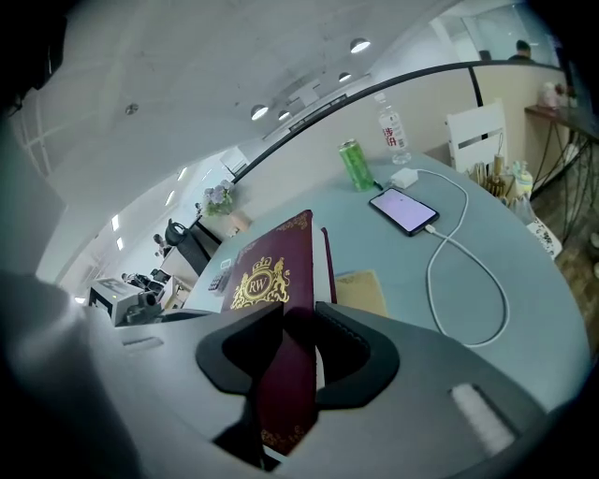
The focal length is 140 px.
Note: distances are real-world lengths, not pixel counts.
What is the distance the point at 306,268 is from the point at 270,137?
7.926 meters

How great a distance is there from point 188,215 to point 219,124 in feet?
12.387

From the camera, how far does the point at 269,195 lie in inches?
28.26

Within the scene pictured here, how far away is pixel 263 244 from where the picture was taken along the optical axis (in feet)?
0.505

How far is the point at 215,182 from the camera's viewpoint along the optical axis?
4.875 m

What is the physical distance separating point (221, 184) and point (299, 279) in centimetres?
71.9

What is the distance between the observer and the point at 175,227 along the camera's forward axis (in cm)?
83.2

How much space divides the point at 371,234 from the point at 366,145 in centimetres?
45.4

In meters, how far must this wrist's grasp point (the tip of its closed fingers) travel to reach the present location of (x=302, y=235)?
0.059

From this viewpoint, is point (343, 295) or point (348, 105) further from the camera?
point (348, 105)

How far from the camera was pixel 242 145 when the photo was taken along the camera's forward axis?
4844 mm

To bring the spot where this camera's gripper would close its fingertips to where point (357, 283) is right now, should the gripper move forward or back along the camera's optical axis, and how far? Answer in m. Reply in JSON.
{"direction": "forward", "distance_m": 0.078}

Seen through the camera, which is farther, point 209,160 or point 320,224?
point 209,160

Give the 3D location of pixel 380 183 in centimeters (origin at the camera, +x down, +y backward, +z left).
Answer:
(-14.7, -37.6, -23.7)

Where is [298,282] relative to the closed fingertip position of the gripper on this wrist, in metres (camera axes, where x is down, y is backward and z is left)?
(-0.013, -0.006, -0.005)

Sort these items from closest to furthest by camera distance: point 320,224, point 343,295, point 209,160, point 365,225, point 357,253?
point 343,295 → point 357,253 → point 365,225 → point 320,224 → point 209,160

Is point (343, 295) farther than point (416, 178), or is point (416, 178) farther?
point (416, 178)

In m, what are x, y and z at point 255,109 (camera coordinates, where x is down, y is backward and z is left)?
(-3.174, -2.857, 1.158)

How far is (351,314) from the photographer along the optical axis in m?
0.077

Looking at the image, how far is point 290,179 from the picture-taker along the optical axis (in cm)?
64.9

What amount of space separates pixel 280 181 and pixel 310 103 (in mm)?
6355

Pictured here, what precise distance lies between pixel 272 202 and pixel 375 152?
0.554 meters

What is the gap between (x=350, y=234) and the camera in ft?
1.021

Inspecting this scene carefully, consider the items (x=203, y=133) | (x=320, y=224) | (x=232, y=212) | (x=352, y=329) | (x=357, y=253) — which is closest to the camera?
(x=352, y=329)

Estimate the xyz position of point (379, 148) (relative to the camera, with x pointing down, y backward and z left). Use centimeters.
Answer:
(-36.0, -50.1, -33.3)

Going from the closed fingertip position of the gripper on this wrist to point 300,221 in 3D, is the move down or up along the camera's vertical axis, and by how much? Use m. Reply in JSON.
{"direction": "up", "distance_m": 0.065}

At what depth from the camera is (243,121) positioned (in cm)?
416.0
